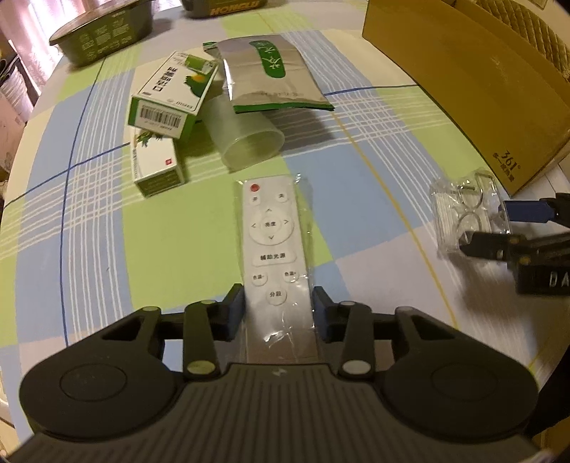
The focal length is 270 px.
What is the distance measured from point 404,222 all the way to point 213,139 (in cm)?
16.7

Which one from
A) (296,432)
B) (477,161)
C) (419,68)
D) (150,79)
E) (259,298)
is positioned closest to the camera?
(296,432)

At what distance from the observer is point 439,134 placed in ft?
0.805

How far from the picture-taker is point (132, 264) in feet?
0.580

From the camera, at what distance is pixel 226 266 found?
17.8 centimetres

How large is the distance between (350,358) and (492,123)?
28.9 cm

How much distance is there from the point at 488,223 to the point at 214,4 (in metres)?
0.509

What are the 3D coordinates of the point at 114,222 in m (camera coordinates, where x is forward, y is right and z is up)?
(0.192, -0.138, 0.005)

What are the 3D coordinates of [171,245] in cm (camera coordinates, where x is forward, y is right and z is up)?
(18.4, -8.0, -1.3)

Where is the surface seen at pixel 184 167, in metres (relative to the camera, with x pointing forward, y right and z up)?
(0.216, -0.083, 0.053)

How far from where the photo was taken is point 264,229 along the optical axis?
0.171 meters

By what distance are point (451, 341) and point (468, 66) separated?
0.292m

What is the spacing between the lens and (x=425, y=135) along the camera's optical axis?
0.797 ft

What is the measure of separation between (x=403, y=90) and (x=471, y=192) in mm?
178

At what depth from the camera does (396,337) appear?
0.083 m

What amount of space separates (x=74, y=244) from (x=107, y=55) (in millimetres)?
367

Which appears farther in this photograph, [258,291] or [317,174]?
[317,174]

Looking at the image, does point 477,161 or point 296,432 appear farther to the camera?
point 477,161

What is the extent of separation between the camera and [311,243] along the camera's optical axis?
187 mm

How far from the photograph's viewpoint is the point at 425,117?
0.842 ft

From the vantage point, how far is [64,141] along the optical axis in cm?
23.3

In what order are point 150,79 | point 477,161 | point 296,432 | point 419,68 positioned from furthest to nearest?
point 419,68, point 477,161, point 150,79, point 296,432

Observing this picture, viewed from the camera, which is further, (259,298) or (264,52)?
(264,52)
